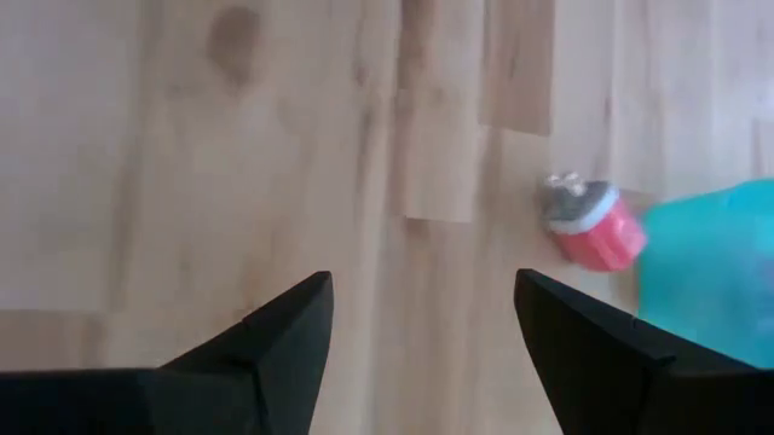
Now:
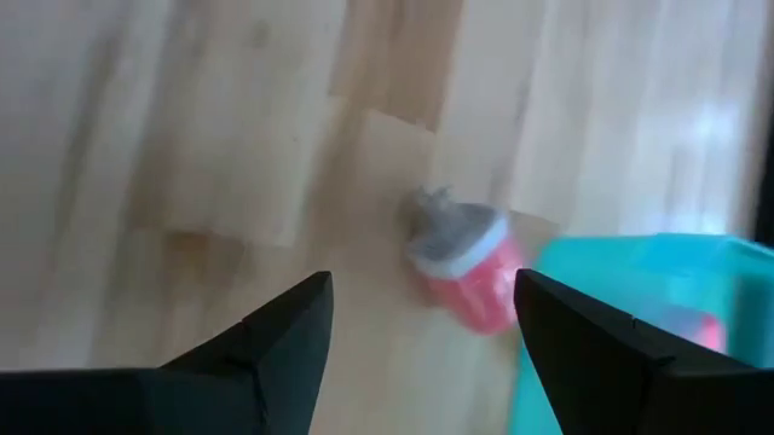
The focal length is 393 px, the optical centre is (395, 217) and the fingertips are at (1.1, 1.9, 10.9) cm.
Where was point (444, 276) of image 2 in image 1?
[572, 232]
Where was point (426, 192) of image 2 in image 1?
[551, 178]
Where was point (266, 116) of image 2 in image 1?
[447, 145]
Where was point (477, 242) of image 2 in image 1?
[594, 207]
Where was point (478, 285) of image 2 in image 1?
[600, 237]
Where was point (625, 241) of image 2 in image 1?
[711, 197]
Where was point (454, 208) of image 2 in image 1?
[573, 186]
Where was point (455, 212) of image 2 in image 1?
[575, 188]
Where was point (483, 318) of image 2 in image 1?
[607, 259]
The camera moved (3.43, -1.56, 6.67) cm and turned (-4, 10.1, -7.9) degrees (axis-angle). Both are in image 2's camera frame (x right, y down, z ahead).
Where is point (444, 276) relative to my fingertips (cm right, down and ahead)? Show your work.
Match in image 1: (572, 232)
Lens distortion: small
Corrected for the turn = (572, 232) rotated by (4, -10.1, 7.9) degrees = (492, 223)
Shift in y = 223 - 276 = -53 px
Pixels from centre = 223 - 217 = 6 px
Depth = (focal length · move down - pixels from centre · move ahead) / shift = (393 · (-1.56) - 6 · 6.67) / (-53) = (-613.08 - 40.02) / (-53) = -653.1 / (-53) = 12.3 cm
Right of the camera = (x - centre x) · depth / focal length = (444 - 395) · 12.3 / 393 = 1.5 cm
Down from the camera = (y - centre y) · depth / focal length = (276 - 217) · 12.3 / 393 = 1.8 cm
Offset = (right, down, depth) - fingertips = (1.5, 1.8, 12.3) - (1.1, 1.9, 10.9) = (0.4, -0.1, 1.4) cm
Is that point where the fingertips would close? maybe
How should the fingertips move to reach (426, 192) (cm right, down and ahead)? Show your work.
Match in image 1: (551, 178)
Lens distortion: small
Corrected for the turn = (551, 178) rotated by (4, -10.1, 7.9) degrees = (482, 169)
Shift in x = 482 - 426 = 56 px
Pixels from centre = 482 - 395 = 87 px
Depth = (focal length · move right - pixels from centre · move ahead) / shift = (393 · 3.43 - 87 · 6.67) / 56 = (1347.99 - 580.29) / 56 = 767.7 / 56 = 13.7 cm
Right of the camera = (x - centre x) · depth / focal length = (426 - 395) · 13.7 / 393 = 1.1 cm
Down from the camera = (y - centre y) · depth / focal length = (192 - 217) · 13.7 / 393 = -0.9 cm
Offset = (right, down, depth) - fingertips = (1.1, -0.9, 13.7) - (1.1, 1.9, 10.9) = (0.0, -2.8, 2.8) cm
Is that point where the fingertips would close? no
